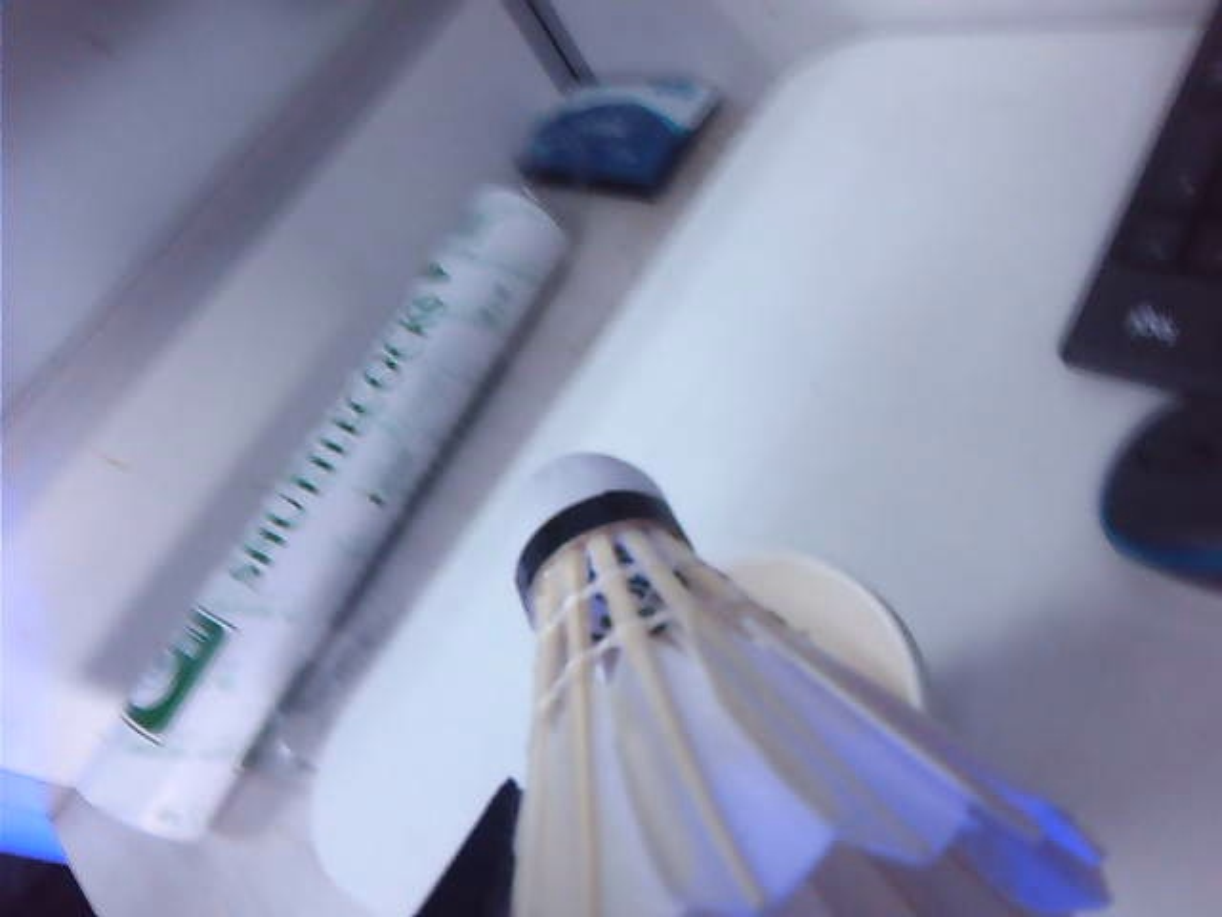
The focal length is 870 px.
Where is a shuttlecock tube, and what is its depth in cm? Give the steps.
Position in the image: (163, 772)
Opposite edges: (129, 822), (523, 197)
Apparent span = √((523 − 129)² + (822 − 197)²) = 739 px
True span ≈ 39.4 cm
Distance from the camera = focal length × true span / apparent span = 870 × 39.4 / 739 = 46.4 cm
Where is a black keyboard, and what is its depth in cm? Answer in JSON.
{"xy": [1148, 323], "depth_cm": 27.4}
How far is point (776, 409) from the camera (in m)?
0.36
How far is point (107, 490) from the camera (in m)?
0.50
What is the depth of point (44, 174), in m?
0.46
